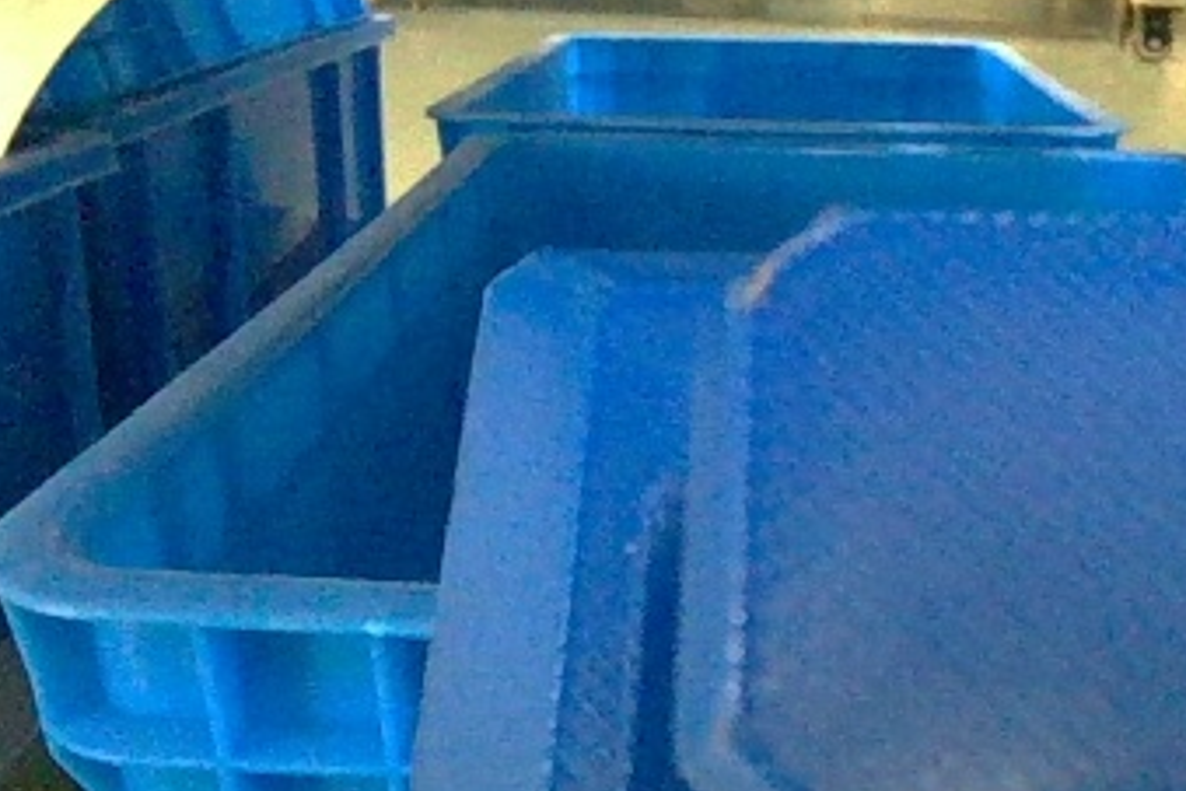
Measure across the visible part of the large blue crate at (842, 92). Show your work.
Real size ≈ 32.8 cm
Opposite edges: (452, 94), (1068, 91)
Size in the image = √((1068 - 452)² + (94 - 91)²) = 616 px
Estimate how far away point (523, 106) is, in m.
0.808
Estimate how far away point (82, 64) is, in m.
0.599
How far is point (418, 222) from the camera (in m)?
0.453
